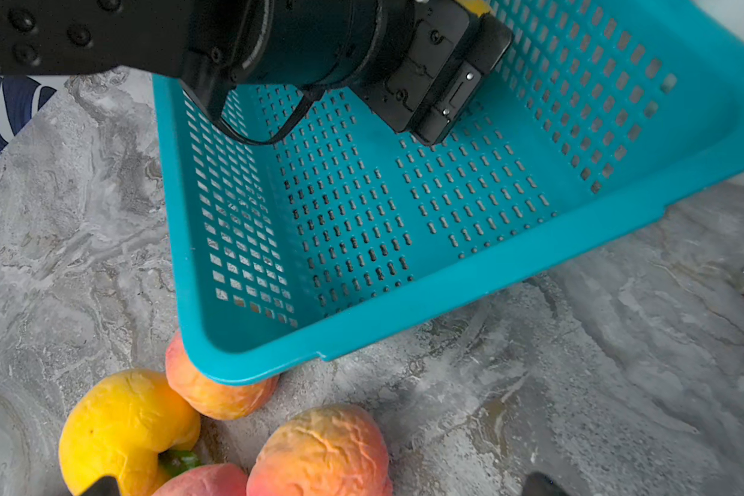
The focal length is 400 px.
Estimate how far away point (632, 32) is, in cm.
18.8
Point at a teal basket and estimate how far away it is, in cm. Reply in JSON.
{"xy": [340, 233], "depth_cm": 30.4}
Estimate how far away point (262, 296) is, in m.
0.249
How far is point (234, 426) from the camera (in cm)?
27.7
